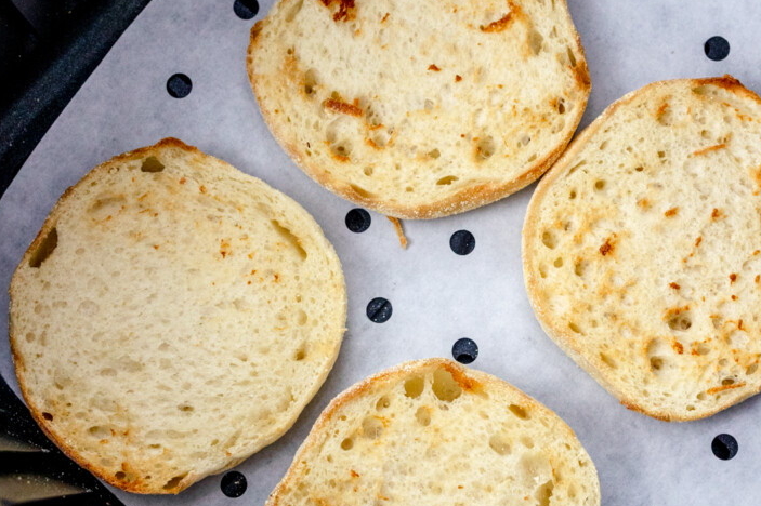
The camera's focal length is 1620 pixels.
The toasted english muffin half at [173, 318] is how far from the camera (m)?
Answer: 0.422 m.
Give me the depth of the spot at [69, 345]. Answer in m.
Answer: 0.422 m.
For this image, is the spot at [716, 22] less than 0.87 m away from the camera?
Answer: Yes.
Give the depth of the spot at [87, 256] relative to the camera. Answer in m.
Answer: 0.424 m.
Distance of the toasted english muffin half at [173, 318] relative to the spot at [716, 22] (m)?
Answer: 0.167 m.
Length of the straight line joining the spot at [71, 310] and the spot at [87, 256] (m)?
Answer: 0.015 m.
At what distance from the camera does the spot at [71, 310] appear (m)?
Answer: 0.423 m.
